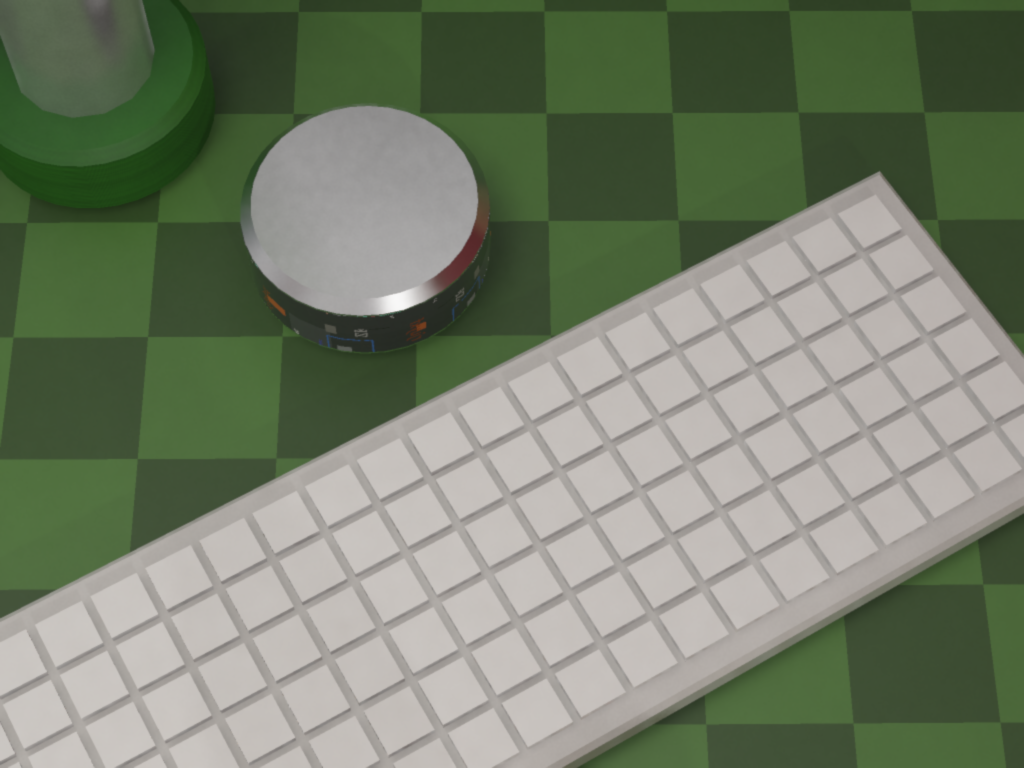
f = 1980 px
Prompt: How far off is the can at pixel (366, 227) from whoever took this picture?
A: 66.5 centimeters
B: 124.6 centimeters
Response: A

Prompt: Work out how far the keyboard at pixel (559, 528) is from the camera's viewpoint.
A: 31.2 centimeters
B: 129.4 centimeters
C: 263.4 centimeters
D: 63.6 centimeters
Response: D

Prompt: What is the true 3D distance from the can at pixel (366, 227) to the keyboard at pixel (559, 528)?
A: 12.2 centimeters
B: 18.2 centimeters
Response: A

Prompt: Kindly provide the distance between the spot at pixel (403, 709) and the spot at pixel (32, 165).
A: 10.4 centimeters
B: 15.5 centimeters
C: 35.0 centimeters
D: 23.3 centimeters
Response: D

